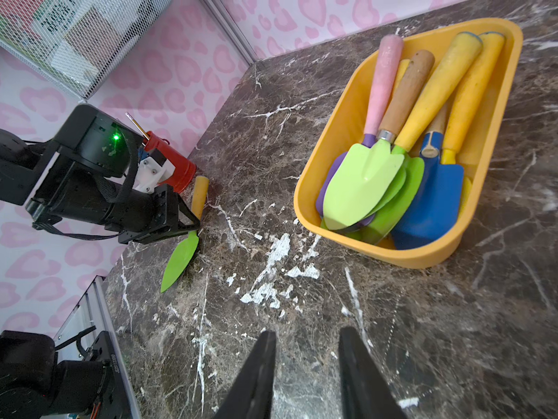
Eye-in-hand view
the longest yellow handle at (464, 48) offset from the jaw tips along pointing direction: 180 millimetres
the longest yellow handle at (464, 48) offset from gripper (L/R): 140 millimetres right
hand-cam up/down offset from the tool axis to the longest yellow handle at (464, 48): 114 millimetres up
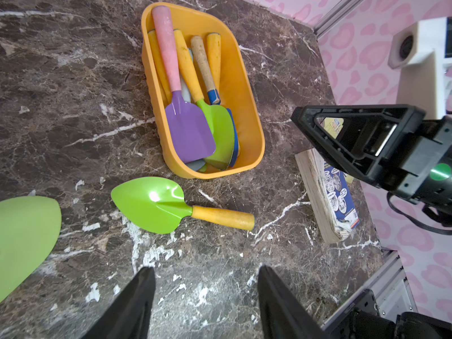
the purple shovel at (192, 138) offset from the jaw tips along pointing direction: 212 millimetres
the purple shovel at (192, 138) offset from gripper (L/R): 20 millimetres left
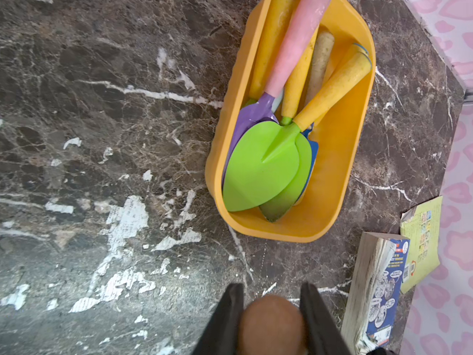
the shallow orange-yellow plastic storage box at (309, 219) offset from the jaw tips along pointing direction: 169 millimetres
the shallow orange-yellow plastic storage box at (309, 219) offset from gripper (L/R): 46 millimetres right
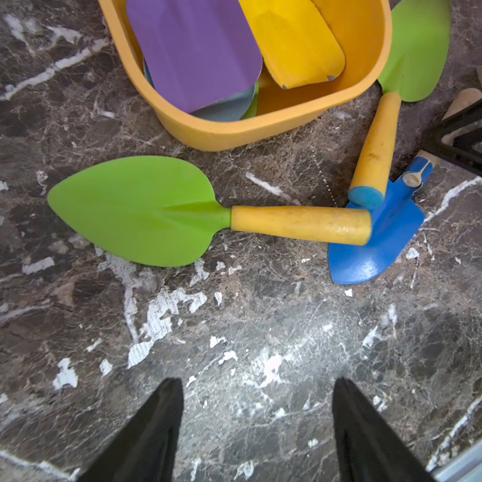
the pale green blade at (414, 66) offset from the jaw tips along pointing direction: 226 millimetres
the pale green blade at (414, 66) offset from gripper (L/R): 145 millimetres right
